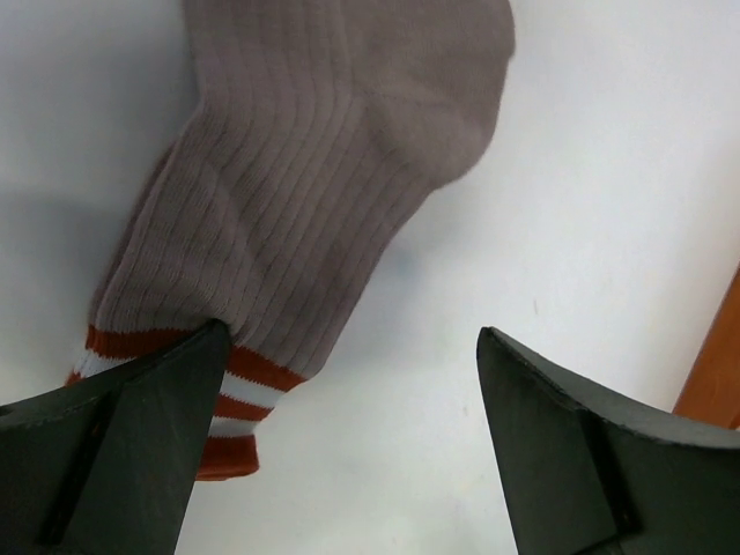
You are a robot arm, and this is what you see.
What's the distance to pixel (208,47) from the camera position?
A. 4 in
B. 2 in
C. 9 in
A. 4 in

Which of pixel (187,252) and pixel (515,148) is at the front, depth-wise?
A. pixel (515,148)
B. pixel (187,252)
B. pixel (187,252)

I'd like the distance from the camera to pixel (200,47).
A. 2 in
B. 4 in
B. 4 in

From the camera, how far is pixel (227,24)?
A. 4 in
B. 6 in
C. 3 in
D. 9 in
A. 4 in

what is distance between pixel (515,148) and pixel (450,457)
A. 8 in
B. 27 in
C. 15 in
A. 8 in

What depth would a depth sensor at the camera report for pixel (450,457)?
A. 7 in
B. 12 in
B. 12 in

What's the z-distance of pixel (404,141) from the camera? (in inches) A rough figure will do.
6 in.

